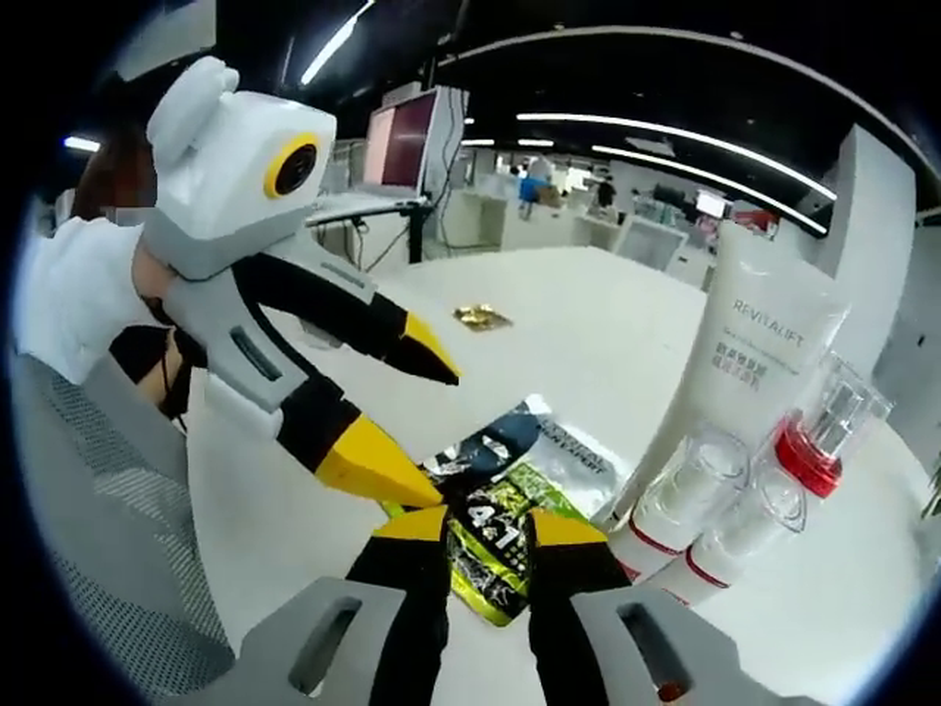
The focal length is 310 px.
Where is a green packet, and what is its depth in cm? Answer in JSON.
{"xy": [527, 462], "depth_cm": 21.5}
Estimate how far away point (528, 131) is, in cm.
407.6
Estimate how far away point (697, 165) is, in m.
3.27
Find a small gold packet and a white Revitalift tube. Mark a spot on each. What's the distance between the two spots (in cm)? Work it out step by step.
Small gold packet: pixel (478, 316), depth: about 41.4 cm
White Revitalift tube: pixel (740, 378), depth: about 8.8 cm
Gap in the image plane: about 12.9 cm
Depth gap = 41.4 - 8.8 = 32.6 cm
Total distance = sqrt(gap in the image plane^2 + depth gap^2) = sqrt(12.9^2 + 32.6^2) = 35.1 cm
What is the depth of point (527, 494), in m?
0.19
